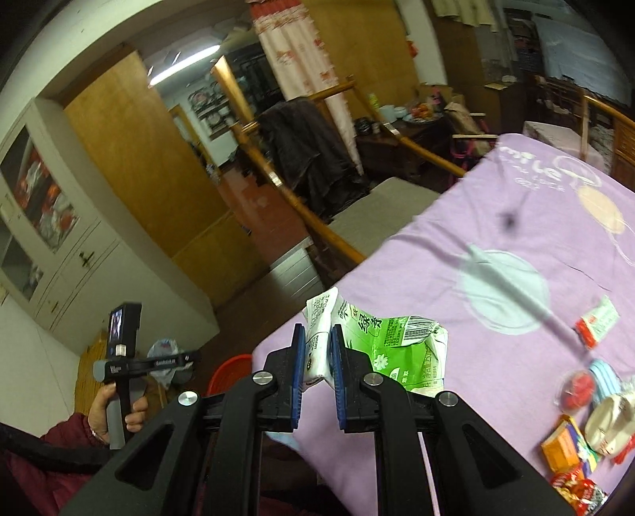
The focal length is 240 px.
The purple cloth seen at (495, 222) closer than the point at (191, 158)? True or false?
True.
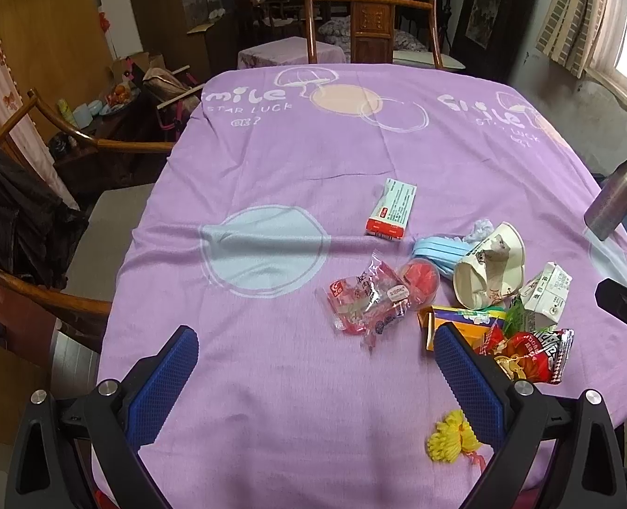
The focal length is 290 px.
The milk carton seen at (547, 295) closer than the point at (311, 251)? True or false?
True.
